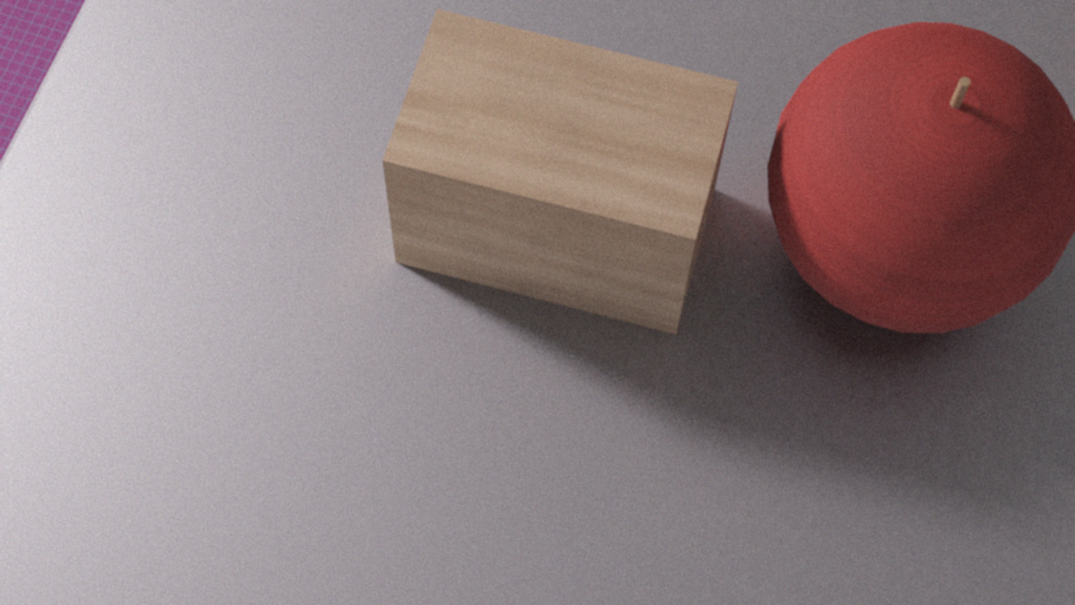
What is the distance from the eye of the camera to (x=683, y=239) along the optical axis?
1.453 feet

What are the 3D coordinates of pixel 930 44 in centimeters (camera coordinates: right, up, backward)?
(9.8, 6.4, -44.9)

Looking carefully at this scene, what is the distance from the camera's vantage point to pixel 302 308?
0.494 metres

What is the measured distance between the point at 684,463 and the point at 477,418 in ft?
0.184

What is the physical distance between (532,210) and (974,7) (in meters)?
0.171

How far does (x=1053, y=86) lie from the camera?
0.455 m

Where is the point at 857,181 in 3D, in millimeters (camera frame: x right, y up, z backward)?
(78, 29, -439)

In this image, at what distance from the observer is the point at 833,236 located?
44.7cm

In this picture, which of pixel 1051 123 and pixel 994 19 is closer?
pixel 1051 123

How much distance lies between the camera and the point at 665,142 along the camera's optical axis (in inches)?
17.80

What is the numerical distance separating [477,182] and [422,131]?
0.020 m

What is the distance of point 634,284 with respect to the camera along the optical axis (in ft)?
1.549

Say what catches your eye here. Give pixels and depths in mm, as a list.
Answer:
- block (555, 169): 449 mm

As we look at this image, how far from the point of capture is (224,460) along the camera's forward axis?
0.476m

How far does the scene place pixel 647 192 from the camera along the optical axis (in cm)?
44.6

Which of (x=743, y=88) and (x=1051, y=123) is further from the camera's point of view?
(x=743, y=88)

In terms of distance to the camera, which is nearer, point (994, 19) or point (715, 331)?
point (715, 331)

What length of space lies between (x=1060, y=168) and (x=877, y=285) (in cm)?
5.3
